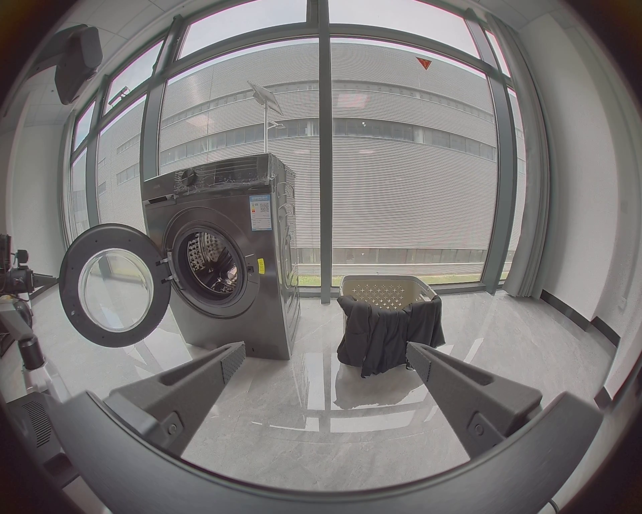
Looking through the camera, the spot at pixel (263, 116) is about 37.7 inches away.
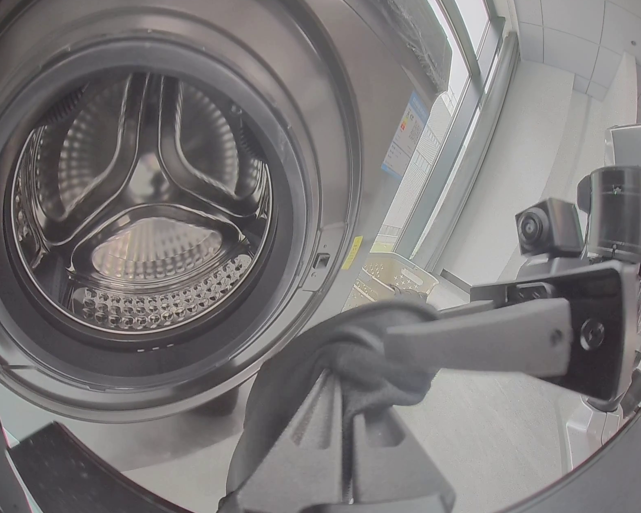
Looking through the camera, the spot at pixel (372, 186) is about 10.1 inches away.
